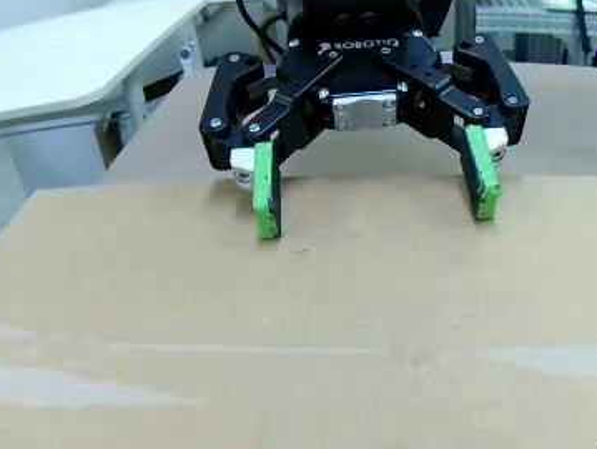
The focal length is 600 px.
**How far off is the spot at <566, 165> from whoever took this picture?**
It's roughly 48.6 centimeters from the lens.

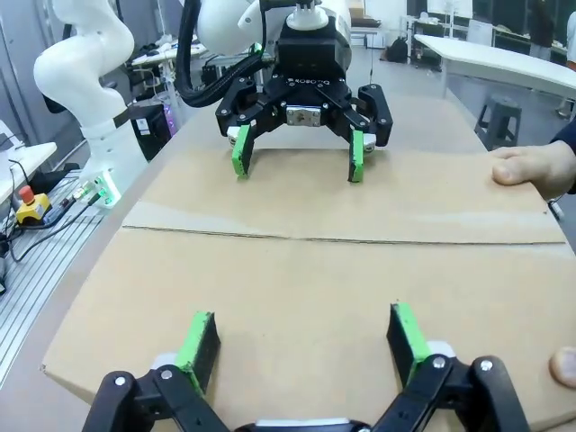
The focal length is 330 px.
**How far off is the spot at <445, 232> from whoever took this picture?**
It's roughly 19.4 centimeters from the lens.

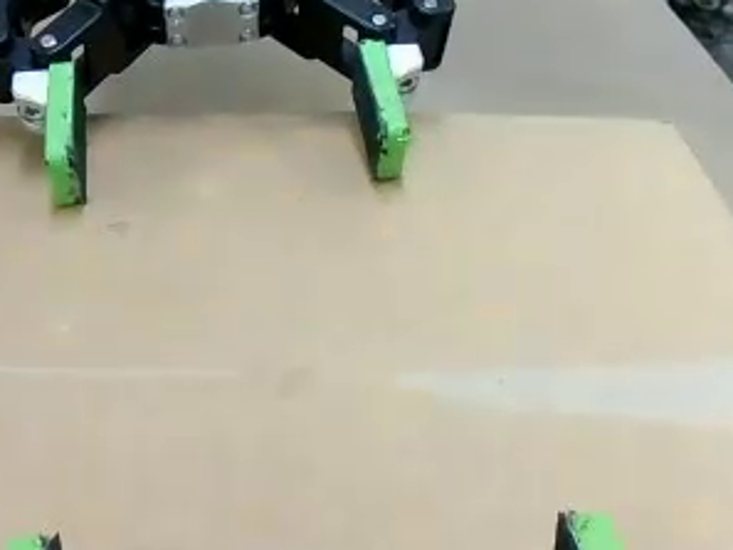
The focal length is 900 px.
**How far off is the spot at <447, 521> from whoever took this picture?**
It's roughly 16.1 centimeters from the lens.

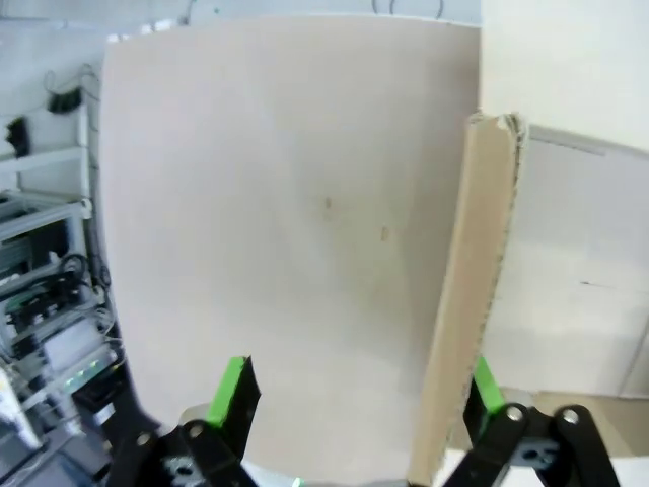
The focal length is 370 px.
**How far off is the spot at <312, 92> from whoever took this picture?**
It's roughly 30.5 centimeters from the lens.

